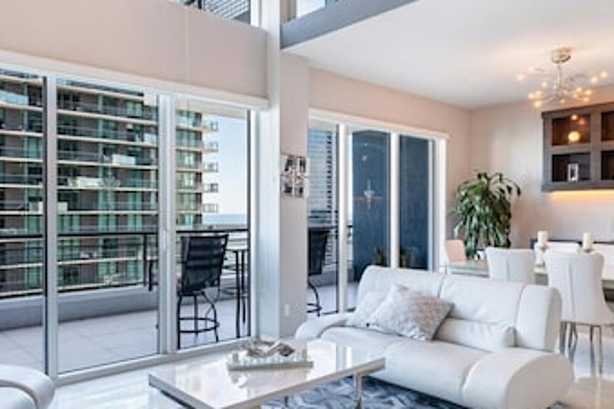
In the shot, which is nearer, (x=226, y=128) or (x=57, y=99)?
(x=57, y=99)

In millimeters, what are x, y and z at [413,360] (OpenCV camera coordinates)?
(644, 993, 3268)

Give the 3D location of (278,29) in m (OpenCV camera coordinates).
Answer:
(-0.31, -1.67, 4.92)

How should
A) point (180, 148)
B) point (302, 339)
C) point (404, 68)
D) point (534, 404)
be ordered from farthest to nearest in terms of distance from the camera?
point (404, 68) → point (180, 148) → point (302, 339) → point (534, 404)

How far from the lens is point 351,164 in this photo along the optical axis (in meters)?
6.16

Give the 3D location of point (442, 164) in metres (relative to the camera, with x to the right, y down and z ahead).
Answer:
(1.78, -0.53, 7.24)

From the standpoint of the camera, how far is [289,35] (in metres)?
4.83

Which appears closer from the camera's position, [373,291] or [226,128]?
[373,291]

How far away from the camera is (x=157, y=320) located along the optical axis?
13.8 feet

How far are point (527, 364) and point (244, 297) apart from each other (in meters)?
2.75

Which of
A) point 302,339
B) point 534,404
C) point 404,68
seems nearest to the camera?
point 534,404

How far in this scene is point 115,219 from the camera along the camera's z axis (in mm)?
4004

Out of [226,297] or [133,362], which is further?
[226,297]

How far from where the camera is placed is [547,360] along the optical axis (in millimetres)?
3176

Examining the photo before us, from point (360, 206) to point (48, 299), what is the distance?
3.94 m

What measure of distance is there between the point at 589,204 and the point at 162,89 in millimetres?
5333

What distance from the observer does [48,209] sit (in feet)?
11.4

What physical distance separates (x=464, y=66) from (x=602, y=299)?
8.53 feet

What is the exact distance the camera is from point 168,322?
13.7 ft

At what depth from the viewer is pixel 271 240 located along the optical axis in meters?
4.84

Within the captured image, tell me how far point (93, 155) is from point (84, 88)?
525 mm

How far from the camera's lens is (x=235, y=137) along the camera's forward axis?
16.2 ft

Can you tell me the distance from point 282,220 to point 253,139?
88cm
